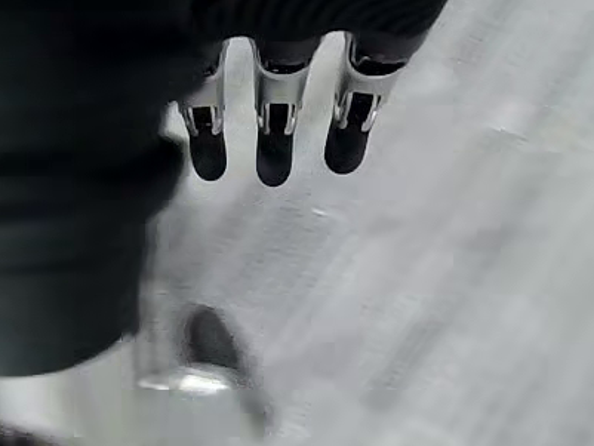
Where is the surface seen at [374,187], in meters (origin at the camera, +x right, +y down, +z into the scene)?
(0.092, -0.041, 0.598)

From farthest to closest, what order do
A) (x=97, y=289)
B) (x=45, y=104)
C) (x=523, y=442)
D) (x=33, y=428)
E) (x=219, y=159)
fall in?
(x=523, y=442), (x=219, y=159), (x=33, y=428), (x=97, y=289), (x=45, y=104)

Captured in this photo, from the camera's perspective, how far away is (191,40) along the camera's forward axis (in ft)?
0.213

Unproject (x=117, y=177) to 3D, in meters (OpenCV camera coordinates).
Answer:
(-0.026, -0.007, 0.067)

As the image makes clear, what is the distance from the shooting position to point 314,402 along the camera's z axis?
53.0 cm

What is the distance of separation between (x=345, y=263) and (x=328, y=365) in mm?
125

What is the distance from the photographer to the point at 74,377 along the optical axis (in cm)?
10.7

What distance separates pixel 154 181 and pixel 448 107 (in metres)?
0.598

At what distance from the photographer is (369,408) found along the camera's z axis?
0.528 metres

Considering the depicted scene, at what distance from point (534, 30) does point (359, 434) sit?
52.6 centimetres

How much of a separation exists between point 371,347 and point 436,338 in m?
0.073

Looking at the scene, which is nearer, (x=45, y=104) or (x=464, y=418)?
(x=45, y=104)

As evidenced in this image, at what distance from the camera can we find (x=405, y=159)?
1.988 feet

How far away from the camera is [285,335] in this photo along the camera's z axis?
55.3cm

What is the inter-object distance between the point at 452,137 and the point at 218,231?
0.999ft

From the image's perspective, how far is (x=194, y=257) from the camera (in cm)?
58.4

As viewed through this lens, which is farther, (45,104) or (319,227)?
(319,227)

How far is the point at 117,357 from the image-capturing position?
0.381 feet

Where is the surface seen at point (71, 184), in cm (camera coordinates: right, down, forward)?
(-3.1, -0.5, 6.3)

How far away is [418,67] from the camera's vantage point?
0.640 metres

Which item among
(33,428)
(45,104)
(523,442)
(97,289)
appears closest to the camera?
(45,104)

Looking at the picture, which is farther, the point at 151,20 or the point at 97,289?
the point at 97,289

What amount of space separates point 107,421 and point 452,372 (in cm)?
48.4
